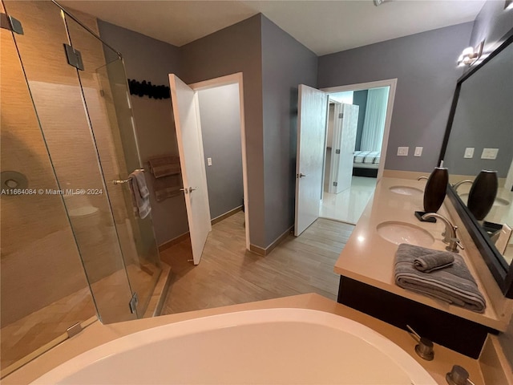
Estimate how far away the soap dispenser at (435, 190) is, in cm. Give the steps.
Edges: (442, 161), (430, 213)
Physical size ≈ 37.2 cm
Apparent size = √((442 - 430)² + (213 - 161)²) = 53 px
Focal length ≈ 200 px
Depth = focal length × physical size / apparent size = 200 × 37.2 / 53 = 140.4 cm
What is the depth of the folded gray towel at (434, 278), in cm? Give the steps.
Edges: (393, 270), (485, 299)
Physical size ≈ 34.2 cm
Apparent size = √((485 - 393)² + (299 - 270)²) = 96 px
Depth = focal length × physical size / apparent size = 200 × 34.2 / 96 = 71.3 cm
